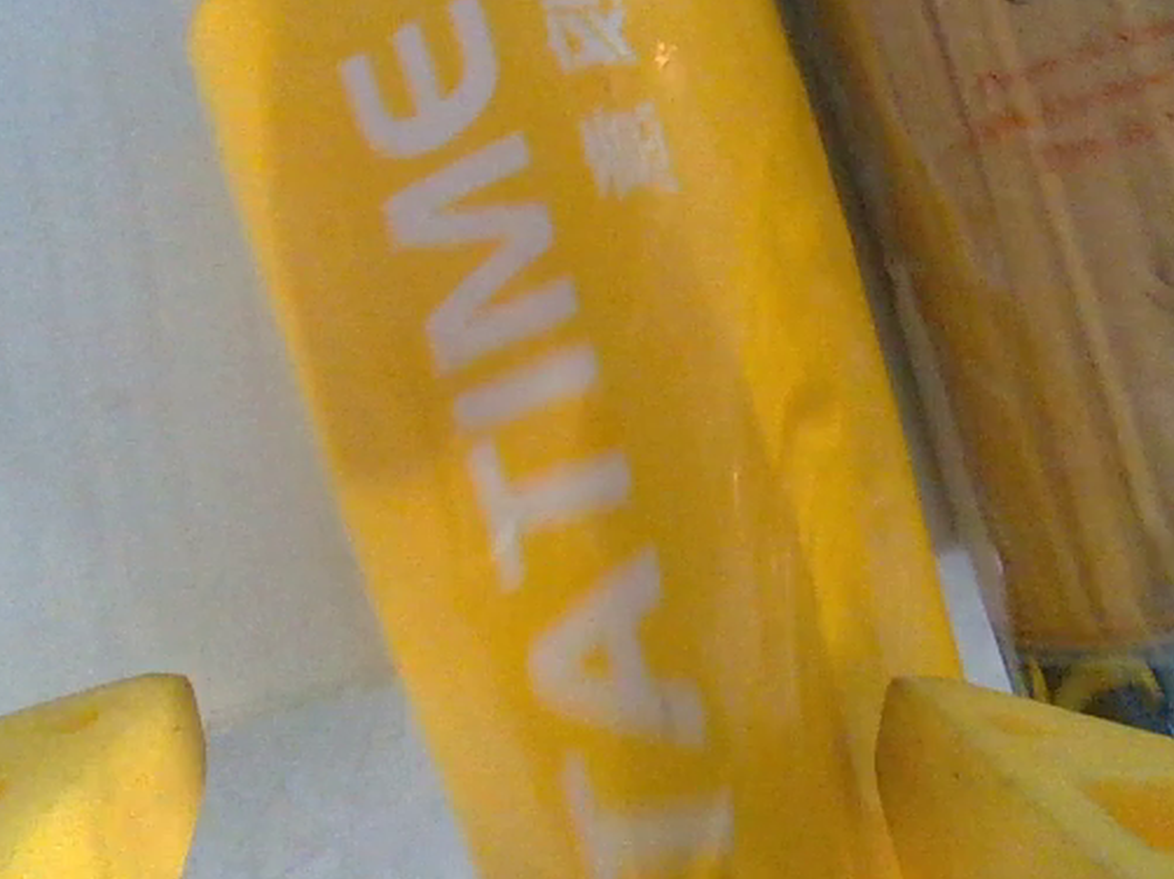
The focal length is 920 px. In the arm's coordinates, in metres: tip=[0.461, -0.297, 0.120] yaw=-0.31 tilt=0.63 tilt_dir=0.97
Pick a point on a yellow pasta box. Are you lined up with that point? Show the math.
Yellow pasta box: pixel (571, 426)
Spot straight below the gripper: (541, 729)
Gap right in the image ≈ 0.001 m
Gap up in the image ≈ 0.030 m
Image right, in the arm's axes = (cos(yaw), sin(yaw)) = (cos(-0.31), sin(-0.31)) = (0.952, -0.305)
Image up, in the arm's axes = (-sin(yaw), cos(yaw)) = (0.305, 0.952)
Move = gap right * image right + gap up * image up = 0.001 * (0.952, -0.305) + 0.030 * (0.305, 0.952) = (0.010, 0.028) m
Goal = tip + move = (0.461, -0.297) + (0.010, 0.028) = (0.471, -0.269) m
Distance to move = sqrt(0.010^2 + 0.028^2) = 0.030 m
Lined up (within 0.02 m)? 0.030 >= 0.02, so no
